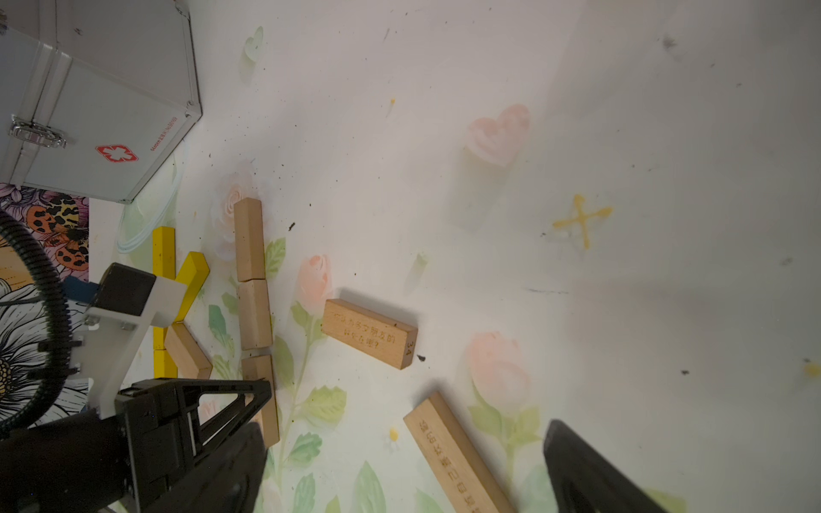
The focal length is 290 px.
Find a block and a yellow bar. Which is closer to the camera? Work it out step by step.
Block: at (471, 488), depth ≈ 16.1 cm
Yellow bar: at (195, 269), depth ≈ 33.0 cm
Comparison: 16.1 < 33.0
Closer to the camera: block
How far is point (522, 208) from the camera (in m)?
0.17
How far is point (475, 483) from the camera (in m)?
0.16
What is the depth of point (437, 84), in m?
0.20
